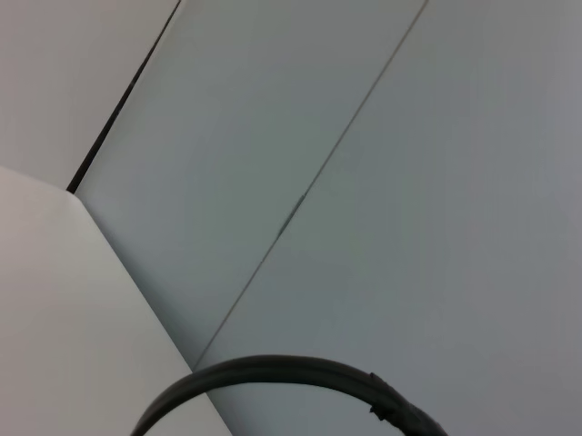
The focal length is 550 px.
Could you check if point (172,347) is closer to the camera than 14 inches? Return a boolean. False
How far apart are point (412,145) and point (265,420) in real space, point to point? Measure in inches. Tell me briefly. Best guess: 10.5 inches.
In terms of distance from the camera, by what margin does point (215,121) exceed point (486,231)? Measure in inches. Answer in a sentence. My estimate is 9.6 inches.
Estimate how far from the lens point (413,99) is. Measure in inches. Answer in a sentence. I'd say 18.4 inches.
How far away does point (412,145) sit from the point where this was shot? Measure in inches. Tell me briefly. Somewhere near 18.0 inches.
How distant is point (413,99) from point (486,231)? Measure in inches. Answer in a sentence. It comes to 5.4 inches.
